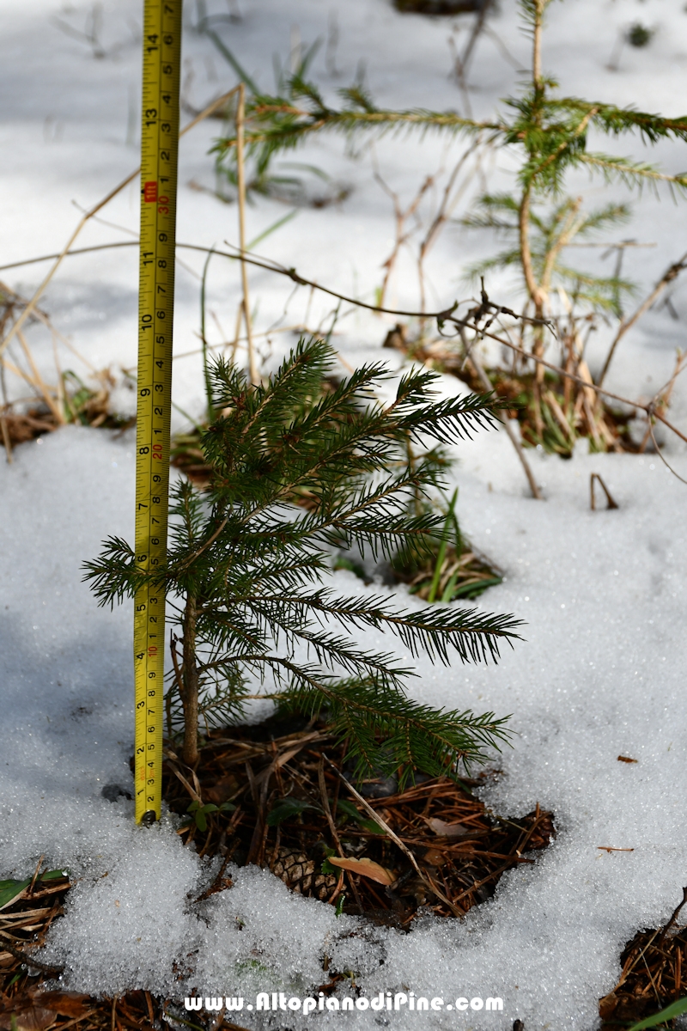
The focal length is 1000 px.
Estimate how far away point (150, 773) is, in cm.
50.4
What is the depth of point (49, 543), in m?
0.679
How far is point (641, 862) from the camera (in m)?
0.513
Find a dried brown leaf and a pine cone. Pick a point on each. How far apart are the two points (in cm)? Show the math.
Dried brown leaf: at (363, 869), depth ≈ 51.1 cm
Pine cone: at (303, 875), depth ≈ 51.2 cm
Offset across the image ≈ 3.1 cm
Depth offset = 51.2 − 51.1 = 0.1 cm
Distance = √(offset across the image² + depth offset²) = √(3.1² + 0.1²) = 3.1 cm
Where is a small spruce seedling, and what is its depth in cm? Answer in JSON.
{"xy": [293, 550], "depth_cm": 46.6}
